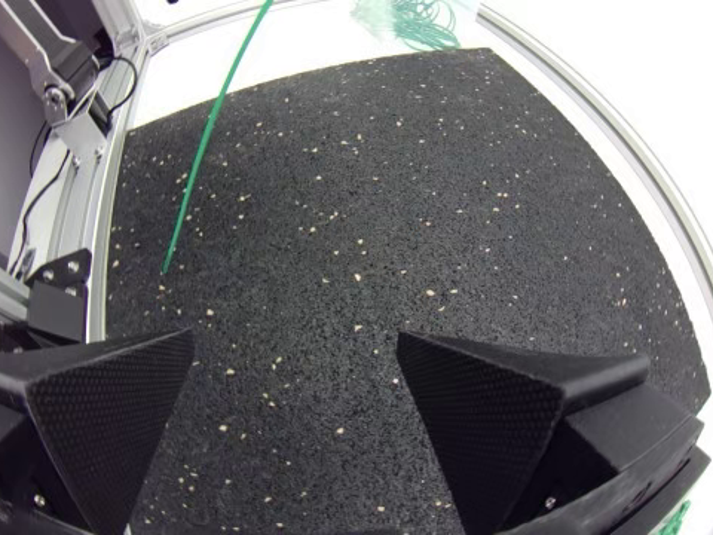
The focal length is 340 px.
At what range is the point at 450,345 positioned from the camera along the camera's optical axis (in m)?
0.085

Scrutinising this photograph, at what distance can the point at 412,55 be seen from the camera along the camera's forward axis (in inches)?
16.87

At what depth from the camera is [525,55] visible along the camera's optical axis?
0.466 meters

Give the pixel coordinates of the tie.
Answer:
(207, 133)

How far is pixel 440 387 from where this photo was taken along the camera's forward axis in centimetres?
8.9

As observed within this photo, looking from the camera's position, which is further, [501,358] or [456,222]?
[456,222]

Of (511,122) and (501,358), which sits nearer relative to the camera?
(501,358)

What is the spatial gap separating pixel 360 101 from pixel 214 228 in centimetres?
22.9

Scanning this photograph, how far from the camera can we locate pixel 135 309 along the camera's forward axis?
0.839 feet

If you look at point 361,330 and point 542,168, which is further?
point 542,168

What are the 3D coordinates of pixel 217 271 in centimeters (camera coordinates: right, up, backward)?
(-11.9, -0.4, -27.4)

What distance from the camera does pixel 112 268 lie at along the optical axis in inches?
10.83

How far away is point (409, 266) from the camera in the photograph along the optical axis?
274 mm

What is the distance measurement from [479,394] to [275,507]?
20.0 centimetres

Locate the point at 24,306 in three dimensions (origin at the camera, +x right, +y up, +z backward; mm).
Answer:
(-256, -37, -167)

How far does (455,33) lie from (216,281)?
1.673 feet

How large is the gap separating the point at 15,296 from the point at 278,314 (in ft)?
0.725

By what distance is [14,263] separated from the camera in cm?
27.6
